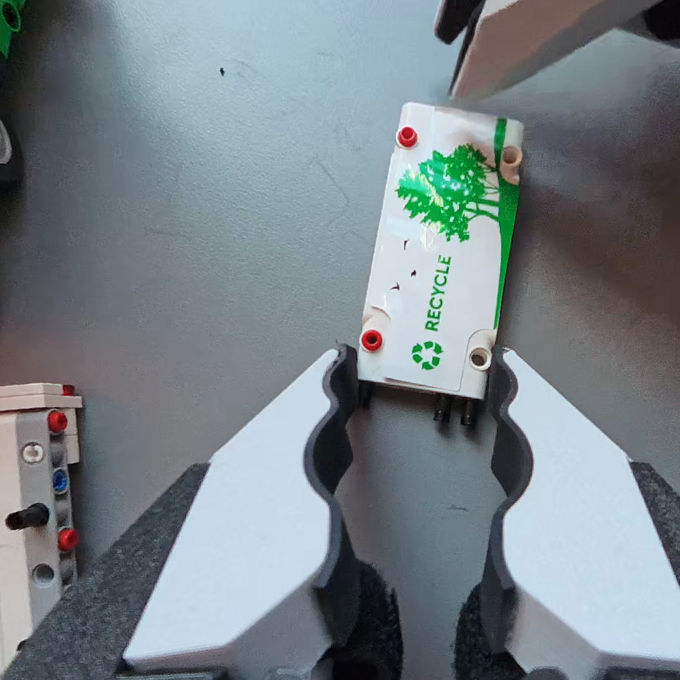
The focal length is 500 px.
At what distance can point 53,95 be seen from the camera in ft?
0.62

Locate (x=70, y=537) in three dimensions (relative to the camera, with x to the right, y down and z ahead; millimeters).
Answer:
(-71, 55, 144)

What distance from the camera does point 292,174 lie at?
0.17m

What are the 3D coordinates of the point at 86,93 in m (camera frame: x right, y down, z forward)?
(-0.077, -0.075, 0.188)

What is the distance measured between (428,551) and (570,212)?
0.381 feet

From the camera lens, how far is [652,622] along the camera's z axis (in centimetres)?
5.5

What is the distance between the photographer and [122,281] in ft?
0.56

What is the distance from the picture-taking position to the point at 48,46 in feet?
0.64

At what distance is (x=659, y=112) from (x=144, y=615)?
198 mm

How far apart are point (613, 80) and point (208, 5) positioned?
136 millimetres

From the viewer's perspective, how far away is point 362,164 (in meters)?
0.17

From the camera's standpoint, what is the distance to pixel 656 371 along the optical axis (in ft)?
0.47

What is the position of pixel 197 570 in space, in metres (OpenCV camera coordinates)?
(-0.020, 0.034, 0.073)

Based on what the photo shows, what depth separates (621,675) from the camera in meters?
0.05

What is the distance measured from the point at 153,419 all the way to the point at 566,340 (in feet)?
0.42

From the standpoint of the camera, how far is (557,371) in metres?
0.15
